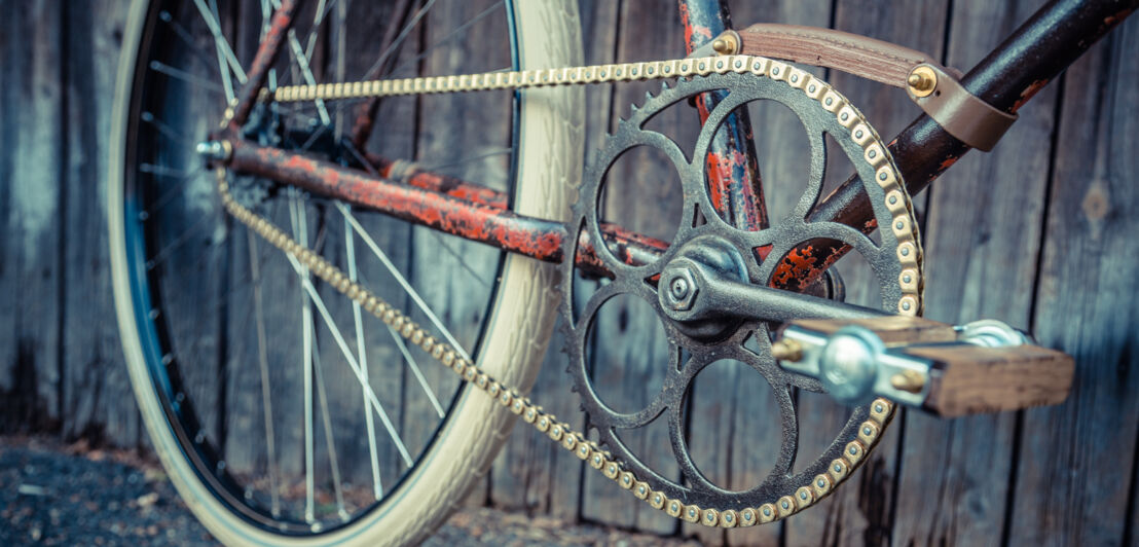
[INFO] the chainring at (x=731, y=345) distance from lens (centimetres): 47.5
[INFO] which farther the spot at pixel (x=623, y=275) vs the rusty frame tube at (x=441, y=208): rusty frame tube at (x=441, y=208)
[INFO] farther from lens, the spot at pixel (x=1132, y=169) or the spot at pixel (x=892, y=235): spot at pixel (x=1132, y=169)
